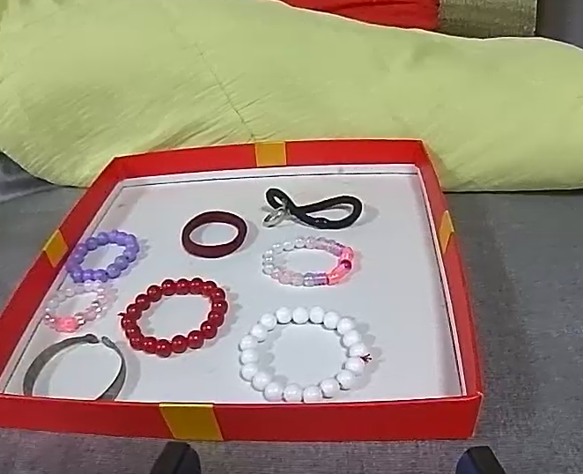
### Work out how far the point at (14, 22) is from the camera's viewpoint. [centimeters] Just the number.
48.6

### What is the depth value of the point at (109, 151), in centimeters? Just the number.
47.2

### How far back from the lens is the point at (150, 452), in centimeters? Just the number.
23.5

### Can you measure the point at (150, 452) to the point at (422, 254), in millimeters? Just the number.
205

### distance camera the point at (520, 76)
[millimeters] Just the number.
428

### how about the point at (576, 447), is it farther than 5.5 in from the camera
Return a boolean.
True

